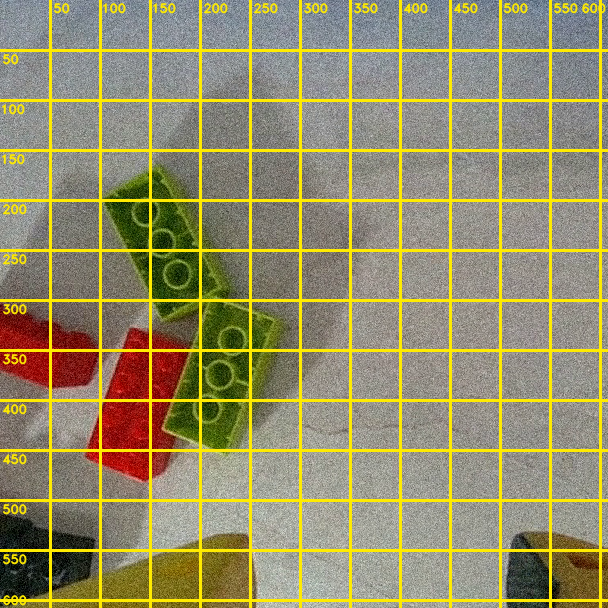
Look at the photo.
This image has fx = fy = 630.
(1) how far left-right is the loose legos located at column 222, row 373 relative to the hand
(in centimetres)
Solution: Left: 6.9 cm.
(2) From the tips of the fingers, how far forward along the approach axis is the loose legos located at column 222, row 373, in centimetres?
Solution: Roughly 17.8 cm.
